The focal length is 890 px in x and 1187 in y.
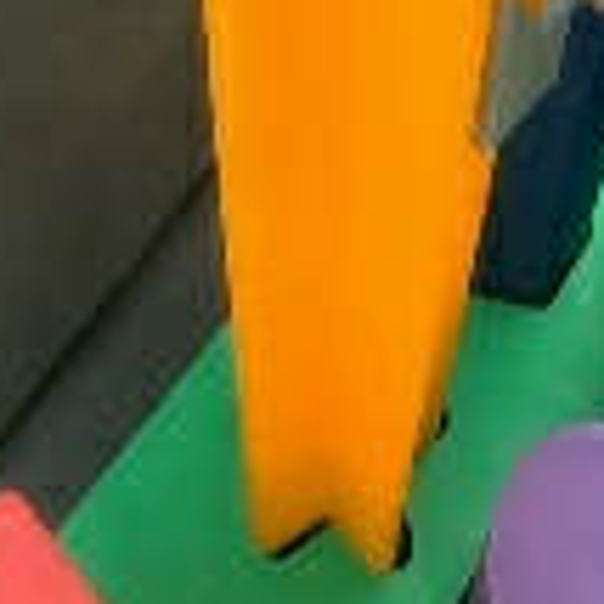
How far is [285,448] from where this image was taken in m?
0.205

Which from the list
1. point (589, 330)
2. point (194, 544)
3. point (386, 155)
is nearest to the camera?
point (386, 155)

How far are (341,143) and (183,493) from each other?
109 mm

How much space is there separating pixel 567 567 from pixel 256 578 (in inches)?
3.26

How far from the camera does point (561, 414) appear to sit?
9.49 inches

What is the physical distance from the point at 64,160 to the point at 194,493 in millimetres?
109

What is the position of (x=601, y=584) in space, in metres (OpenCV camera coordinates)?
(0.058, 0.041, 0.172)

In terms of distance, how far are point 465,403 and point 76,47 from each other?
0.520 feet

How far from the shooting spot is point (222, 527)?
9.13 inches

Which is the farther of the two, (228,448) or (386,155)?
(228,448)

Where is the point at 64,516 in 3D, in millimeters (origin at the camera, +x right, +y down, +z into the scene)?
(-74, 50, 287)

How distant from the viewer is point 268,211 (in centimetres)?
15.8

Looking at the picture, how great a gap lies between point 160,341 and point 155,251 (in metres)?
0.028

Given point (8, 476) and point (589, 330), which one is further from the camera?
point (8, 476)

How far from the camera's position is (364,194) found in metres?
0.155

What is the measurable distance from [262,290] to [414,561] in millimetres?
83

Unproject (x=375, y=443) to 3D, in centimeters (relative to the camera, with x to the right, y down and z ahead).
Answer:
(1.6, 2.3, 19.7)

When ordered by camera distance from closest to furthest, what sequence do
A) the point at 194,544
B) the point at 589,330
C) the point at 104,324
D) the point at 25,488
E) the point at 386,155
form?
the point at 386,155 < the point at 194,544 < the point at 589,330 < the point at 25,488 < the point at 104,324

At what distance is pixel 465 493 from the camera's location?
0.233 meters

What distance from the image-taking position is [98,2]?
0.303m

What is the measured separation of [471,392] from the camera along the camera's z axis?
0.244m

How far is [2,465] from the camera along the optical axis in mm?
294
